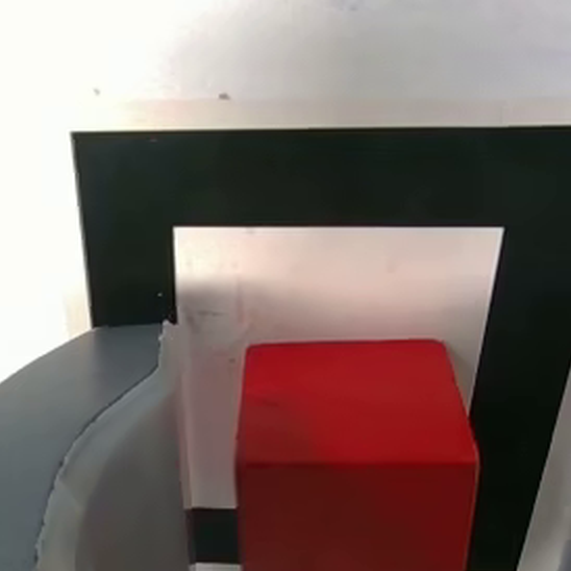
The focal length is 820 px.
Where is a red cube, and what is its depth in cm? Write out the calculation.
Position in the image: (353, 442)
Opposite edges: (236, 483), (476, 483)
Apparent size = 476 − 236 = 240 px
Real size ≈ 3.8 cm
Distance = focal length × real size / apparent size = 820 × 3.8 / 240 = 13.0 cm
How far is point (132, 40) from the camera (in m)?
0.14
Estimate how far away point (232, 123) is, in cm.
14.4
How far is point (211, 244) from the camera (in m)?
0.16
